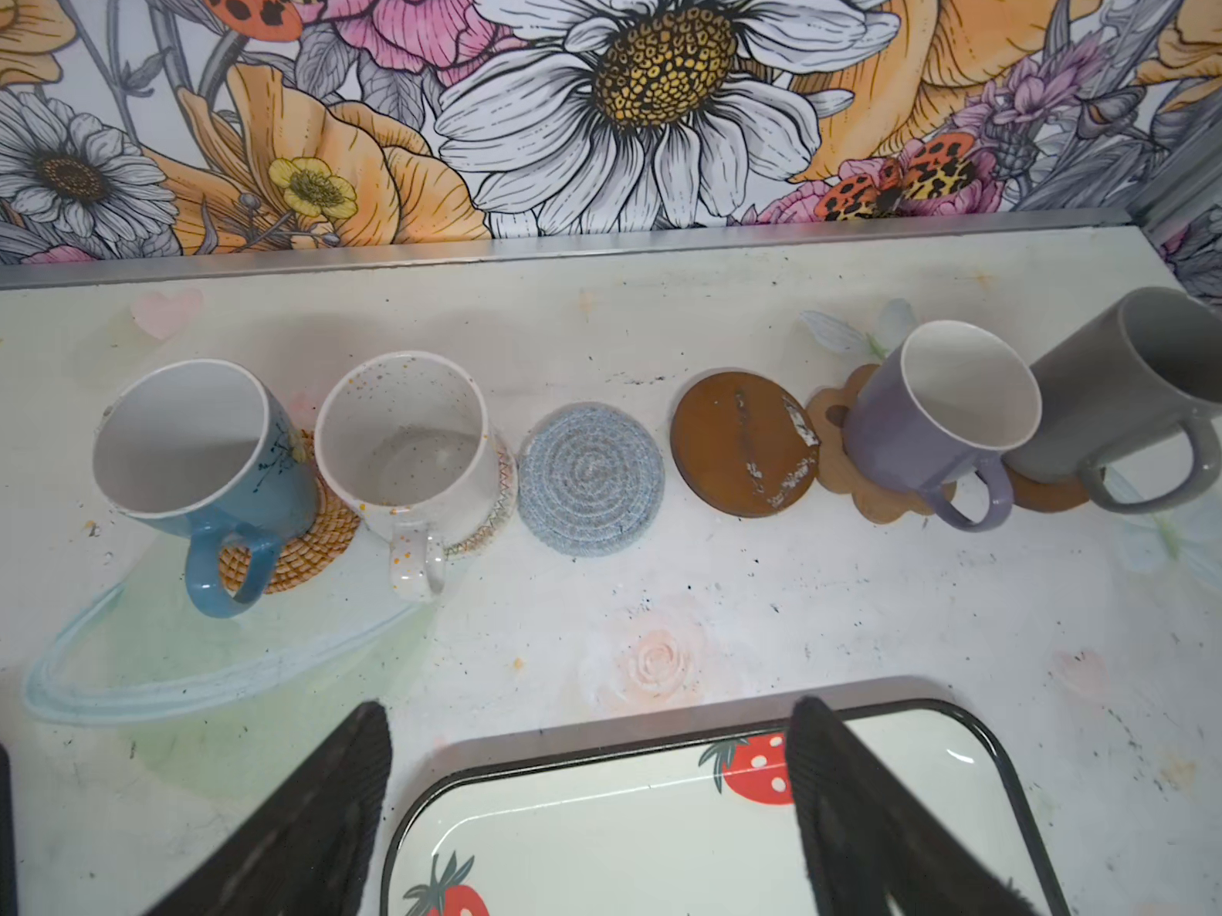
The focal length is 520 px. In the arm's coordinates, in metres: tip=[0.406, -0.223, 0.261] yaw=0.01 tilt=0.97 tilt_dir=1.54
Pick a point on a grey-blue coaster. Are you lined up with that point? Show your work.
Grey-blue coaster: at (590, 478)
Spot straight below the gripper: (560, 739)
Error right in the picture ≈ 0.018 m
Error up in the picture ≈ 0.154 m
Picture right, in the arm's axes = (cos(yaw), sin(yaw)) = (cos(0.01), sin(0.01)) = (1.000, 0.010)
Picture up, in the arm's axes = (-sin(yaw), cos(yaw)) = (-0.010, 1.000)
Move = error right × picture right + error up × picture up = 0.018 × (1.000, 0.010) + 0.154 × (-0.010, 1.000) = (0.016, 0.154) m
Goal = tip + move = (0.406, -0.223) + (0.016, 0.154) = (0.422, -0.069) m
Length of the move = √(0.016² + 0.154²) = 0.155 m
Lined up (within 0.02 m)? 0.155 ≥ 0.02, so no
